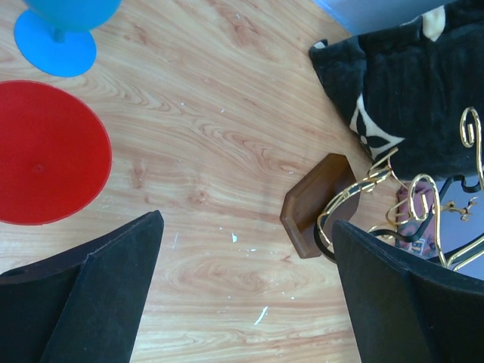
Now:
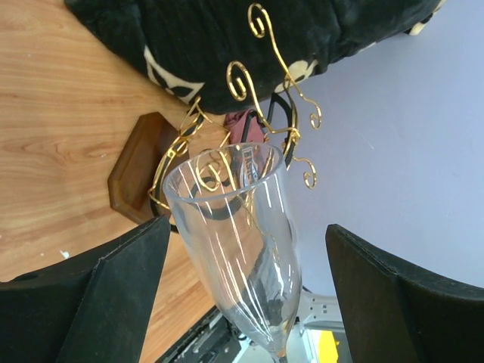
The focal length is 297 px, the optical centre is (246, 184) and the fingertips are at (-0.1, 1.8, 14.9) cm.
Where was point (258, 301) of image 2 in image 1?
out of view
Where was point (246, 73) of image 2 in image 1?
[478, 123]
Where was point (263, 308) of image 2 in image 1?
out of view
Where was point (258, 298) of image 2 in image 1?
out of view
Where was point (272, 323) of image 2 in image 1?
out of view
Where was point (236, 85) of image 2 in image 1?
[467, 131]
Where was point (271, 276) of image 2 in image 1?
out of view
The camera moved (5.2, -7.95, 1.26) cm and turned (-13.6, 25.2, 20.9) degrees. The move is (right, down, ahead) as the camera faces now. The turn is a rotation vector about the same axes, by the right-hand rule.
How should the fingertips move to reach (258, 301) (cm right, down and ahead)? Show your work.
Match in image 1: out of view, so can't triangulate
Depth by eye ≈ 13.2 cm
Right of the camera = (x − centre x) × depth ÷ focal length = (258 − 246) × 13.2 ÷ 297 = 0.5 cm
Down from the camera = (y − centre y) × depth ÷ focal length = (301 − 184) × 13.2 ÷ 297 = 5.2 cm
From the fingertips = (right, down, depth) − fingertips = (0.5, 5.2, 13.2) − (-0.1, 1.8, 14.9) = (0.6, 3.4, -1.7) cm
Between the fingers? maybe
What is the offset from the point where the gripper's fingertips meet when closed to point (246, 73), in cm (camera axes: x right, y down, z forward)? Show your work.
Match in image 1: (478, 123)
Lens distortion: small
Without the rotation = (478, 123) rotated by (13.6, -25.2, -20.9) degrees = (285, 13)
Shift in y = 13 − 73 = -60 px
Pixels from centre = 13 − 184 = -171 px
Depth = (focal length × move down − pixels from centre × move ahead) ÷ shift = (297 × (-7.95) − (-171) × 1.26) ÷ (-60) = (-2361.15 − (-215.46)) ÷ (-60) = -2145.69 ÷ (-60) = 35.8 cm
Right of the camera = (x − centre x) × depth ÷ focal length = (246 − 246) × 35.8 ÷ 297 = 0.0 cm
Down from the camera = (y − centre y) × depth ÷ focal length = (73 − 184) × 35.8 ÷ 297 = -13.4 cm
From the fingertips = (right, down, depth) − fingertips = (0.0, -13.4, 35.8) − (-0.1, 1.8, 14.9) = (0.1, -15.2, 20.9) cm
Between the fingers? no
